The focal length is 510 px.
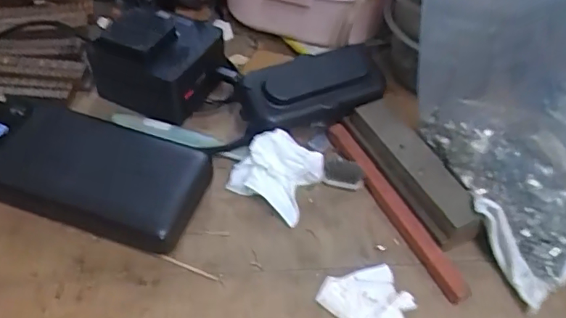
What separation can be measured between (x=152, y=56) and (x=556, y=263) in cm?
29.1

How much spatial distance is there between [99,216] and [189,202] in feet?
0.179

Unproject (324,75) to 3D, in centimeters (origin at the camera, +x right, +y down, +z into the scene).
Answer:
(2.9, -5.9, 36.0)

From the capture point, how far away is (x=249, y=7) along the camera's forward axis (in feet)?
1.430

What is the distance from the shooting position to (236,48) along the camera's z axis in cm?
43.9

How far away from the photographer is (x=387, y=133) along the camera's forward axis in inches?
13.52

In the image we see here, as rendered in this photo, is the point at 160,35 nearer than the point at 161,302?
No

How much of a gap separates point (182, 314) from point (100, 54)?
7.55 inches

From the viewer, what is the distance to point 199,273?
0.308 metres

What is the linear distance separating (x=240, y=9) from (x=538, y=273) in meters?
0.311

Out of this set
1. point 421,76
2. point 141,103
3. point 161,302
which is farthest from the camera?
point 141,103

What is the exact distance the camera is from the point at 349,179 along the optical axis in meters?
0.346

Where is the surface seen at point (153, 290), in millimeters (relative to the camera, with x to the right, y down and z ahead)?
(-76, 77, 299)

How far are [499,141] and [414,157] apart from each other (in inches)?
2.87

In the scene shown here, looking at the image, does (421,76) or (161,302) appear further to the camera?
(421,76)

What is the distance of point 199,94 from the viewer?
1.247ft

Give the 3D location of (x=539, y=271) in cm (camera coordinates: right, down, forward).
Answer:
(15.7, 6.8, 31.1)

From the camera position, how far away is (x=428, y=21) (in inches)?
12.04

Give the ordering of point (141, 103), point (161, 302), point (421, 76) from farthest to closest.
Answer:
point (141, 103) → point (421, 76) → point (161, 302)

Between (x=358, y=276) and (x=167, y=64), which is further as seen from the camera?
(x=167, y=64)

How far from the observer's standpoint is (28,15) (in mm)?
442

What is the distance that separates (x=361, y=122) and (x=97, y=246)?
0.195 m

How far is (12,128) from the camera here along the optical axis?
0.337 metres
